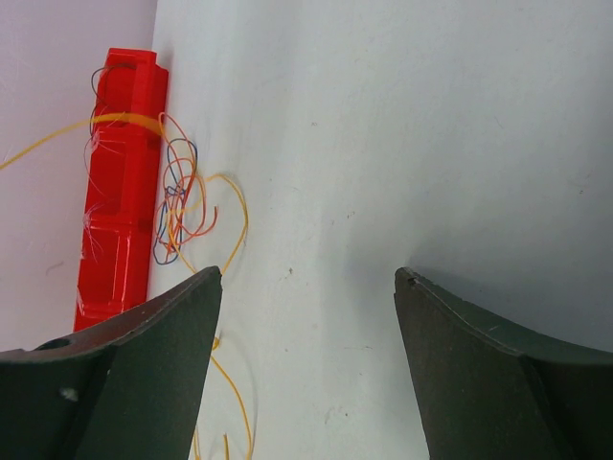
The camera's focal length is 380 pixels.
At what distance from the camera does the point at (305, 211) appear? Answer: Close to 0.213 m.
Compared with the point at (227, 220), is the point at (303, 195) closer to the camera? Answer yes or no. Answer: yes
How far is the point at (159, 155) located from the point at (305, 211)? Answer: Around 0.396 m, point to point.
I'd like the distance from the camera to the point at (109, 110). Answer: The camera is 0.623 m from the point at (109, 110).
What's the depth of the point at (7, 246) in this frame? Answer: 0.636 m or so.
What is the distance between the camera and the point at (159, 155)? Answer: The depth is 0.532 m.
